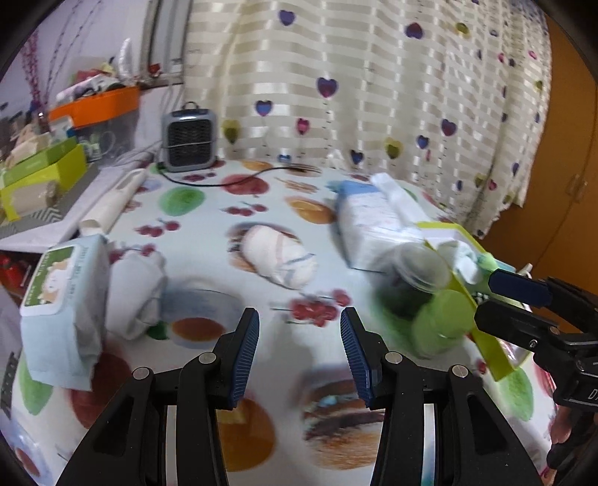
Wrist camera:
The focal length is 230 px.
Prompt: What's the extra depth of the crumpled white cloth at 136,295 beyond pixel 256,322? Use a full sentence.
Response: The depth gap between pixel 256,322 and the farther crumpled white cloth at 136,295 is 49 millimetres.

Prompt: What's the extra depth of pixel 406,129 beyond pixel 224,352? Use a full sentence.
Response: The depth gap between pixel 224,352 and the farther pixel 406,129 is 512 millimetres.

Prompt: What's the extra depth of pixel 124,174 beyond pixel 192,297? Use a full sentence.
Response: The depth gap between pixel 192,297 and the farther pixel 124,174 is 203 millimetres.

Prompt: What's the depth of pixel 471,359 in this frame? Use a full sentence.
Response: The camera sees pixel 471,359 at a depth of 199 millimetres.

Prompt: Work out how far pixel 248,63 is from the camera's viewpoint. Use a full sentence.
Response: In this image, the depth of pixel 248,63 is roughly 423 millimetres.

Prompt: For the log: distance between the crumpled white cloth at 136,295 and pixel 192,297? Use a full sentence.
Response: Taking depth into account, the crumpled white cloth at 136,295 and pixel 192,297 are 62 millimetres apart.

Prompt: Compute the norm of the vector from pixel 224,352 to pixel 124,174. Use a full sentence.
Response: Pixel 224,352 and pixel 124,174 are 568 millimetres apart.

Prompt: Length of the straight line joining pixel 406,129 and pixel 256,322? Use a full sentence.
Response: The estimated distance from pixel 256,322 to pixel 406,129 is 738 millimetres.

